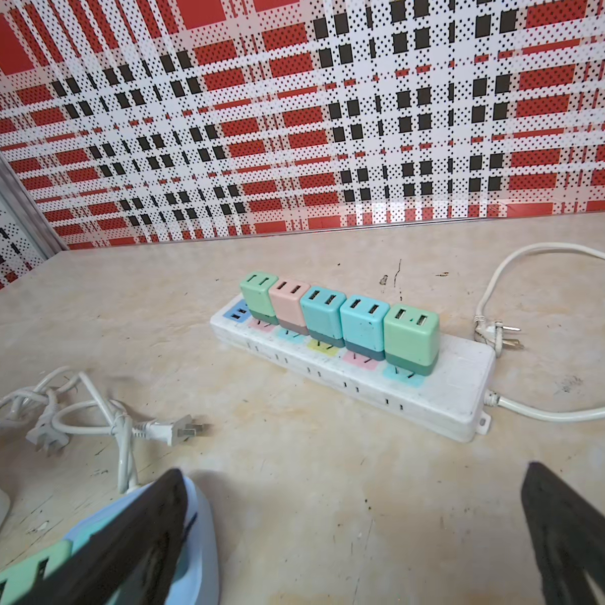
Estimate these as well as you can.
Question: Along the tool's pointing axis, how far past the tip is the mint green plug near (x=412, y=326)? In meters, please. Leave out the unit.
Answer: 0.16

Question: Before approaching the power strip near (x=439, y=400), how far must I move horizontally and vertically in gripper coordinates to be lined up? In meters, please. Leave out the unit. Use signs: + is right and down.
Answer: [0.07, 0.09]

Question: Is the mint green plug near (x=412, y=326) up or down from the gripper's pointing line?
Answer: down

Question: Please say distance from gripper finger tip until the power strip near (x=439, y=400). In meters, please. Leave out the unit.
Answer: 0.18

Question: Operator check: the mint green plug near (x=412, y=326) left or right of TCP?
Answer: right

